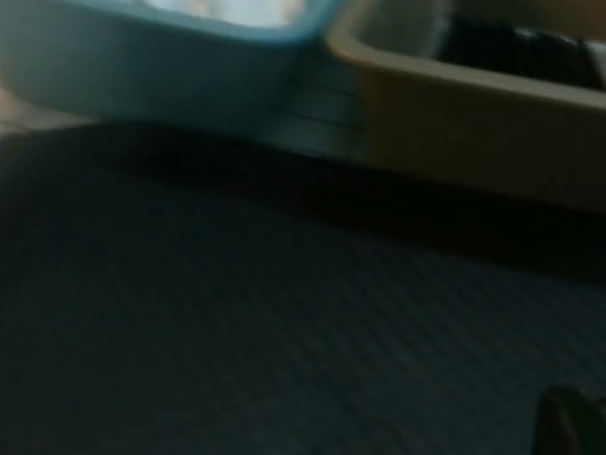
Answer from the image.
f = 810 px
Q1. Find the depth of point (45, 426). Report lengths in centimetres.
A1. 30.7

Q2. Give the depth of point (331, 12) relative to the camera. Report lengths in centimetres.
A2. 42.9

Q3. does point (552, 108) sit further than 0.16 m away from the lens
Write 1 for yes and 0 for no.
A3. 1

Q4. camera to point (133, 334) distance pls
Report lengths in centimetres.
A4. 34.8

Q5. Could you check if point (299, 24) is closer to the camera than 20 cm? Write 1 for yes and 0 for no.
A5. 0

